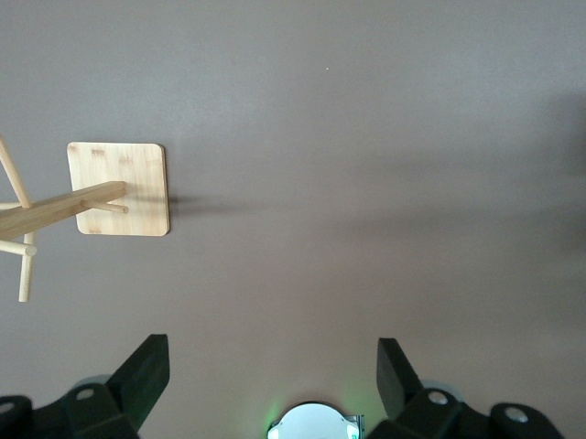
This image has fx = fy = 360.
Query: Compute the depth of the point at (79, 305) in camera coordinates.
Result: Somewhere near 67.7 cm.
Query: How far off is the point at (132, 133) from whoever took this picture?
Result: 59.2 cm or so.
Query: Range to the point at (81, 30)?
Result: About 55.2 cm.
